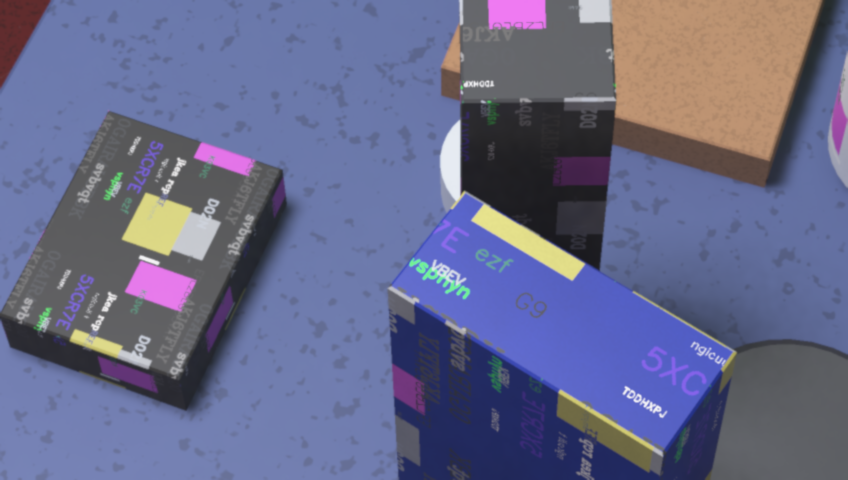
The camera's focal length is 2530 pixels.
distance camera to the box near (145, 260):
878 mm
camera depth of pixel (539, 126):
727 mm
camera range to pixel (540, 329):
697 mm
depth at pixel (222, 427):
876 mm
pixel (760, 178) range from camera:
913 mm
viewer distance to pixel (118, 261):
878 mm
